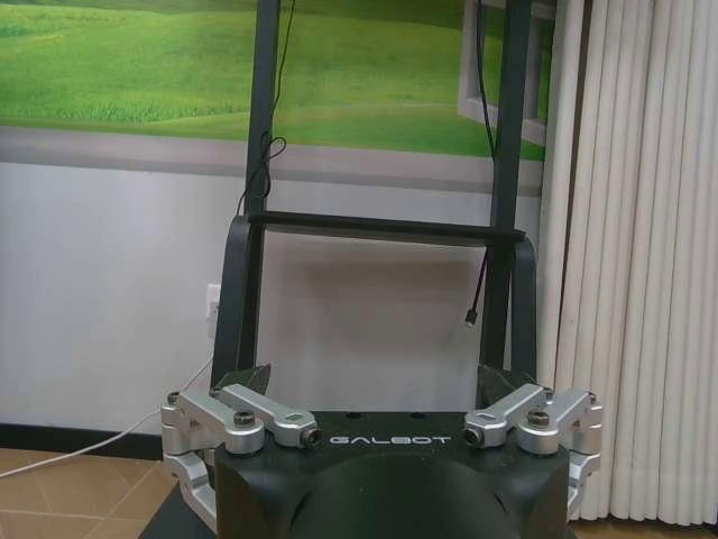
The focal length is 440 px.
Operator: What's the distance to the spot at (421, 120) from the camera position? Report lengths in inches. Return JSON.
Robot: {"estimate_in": 40.3}
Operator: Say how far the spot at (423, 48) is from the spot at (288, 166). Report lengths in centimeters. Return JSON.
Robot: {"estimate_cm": 41.7}
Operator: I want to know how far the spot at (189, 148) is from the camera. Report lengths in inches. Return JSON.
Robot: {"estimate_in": 40.7}
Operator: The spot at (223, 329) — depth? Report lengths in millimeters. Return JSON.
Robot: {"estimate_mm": 756}
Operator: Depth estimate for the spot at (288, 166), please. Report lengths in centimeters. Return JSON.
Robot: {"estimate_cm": 103.3}
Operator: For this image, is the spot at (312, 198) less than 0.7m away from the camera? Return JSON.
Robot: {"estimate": false}
